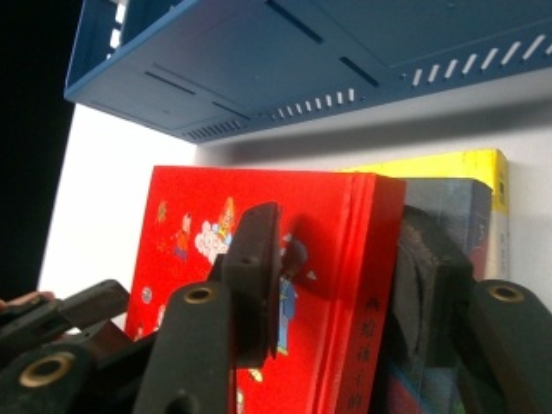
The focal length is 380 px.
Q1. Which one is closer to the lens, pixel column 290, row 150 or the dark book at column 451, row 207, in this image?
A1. The dark book at column 451, row 207 is in front.

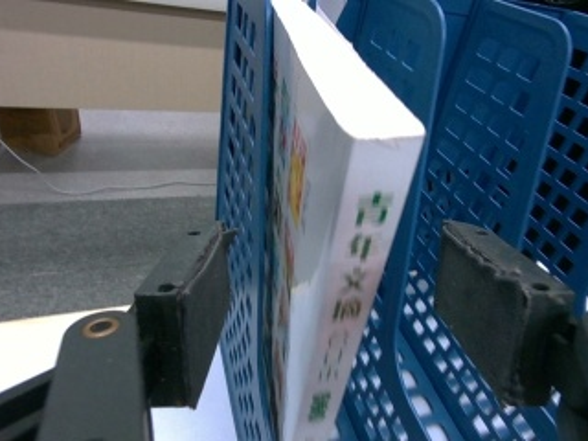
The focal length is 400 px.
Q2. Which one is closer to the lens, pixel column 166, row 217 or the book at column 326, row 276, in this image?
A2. The book at column 326, row 276 is in front.

